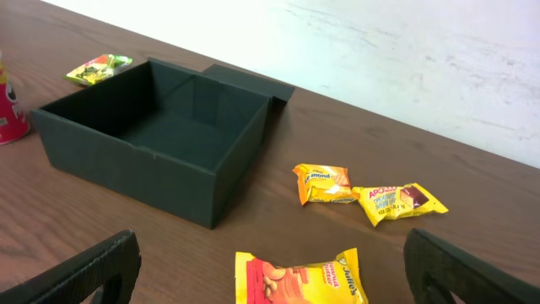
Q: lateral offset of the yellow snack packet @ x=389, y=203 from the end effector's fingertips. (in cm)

right by 14.8

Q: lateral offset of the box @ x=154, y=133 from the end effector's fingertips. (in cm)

left by 16.5

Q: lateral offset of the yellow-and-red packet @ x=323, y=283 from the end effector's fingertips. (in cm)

right by 4.7

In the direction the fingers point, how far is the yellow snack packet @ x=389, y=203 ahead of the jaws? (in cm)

20.7

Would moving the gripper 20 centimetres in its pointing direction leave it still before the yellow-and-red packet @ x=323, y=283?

no

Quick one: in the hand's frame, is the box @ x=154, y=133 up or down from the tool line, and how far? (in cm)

down by 7.0

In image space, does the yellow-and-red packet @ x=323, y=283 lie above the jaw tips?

no

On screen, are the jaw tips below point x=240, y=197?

yes

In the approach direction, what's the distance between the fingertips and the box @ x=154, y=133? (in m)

0.296

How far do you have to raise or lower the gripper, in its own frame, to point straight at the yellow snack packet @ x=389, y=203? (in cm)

down by 12.6

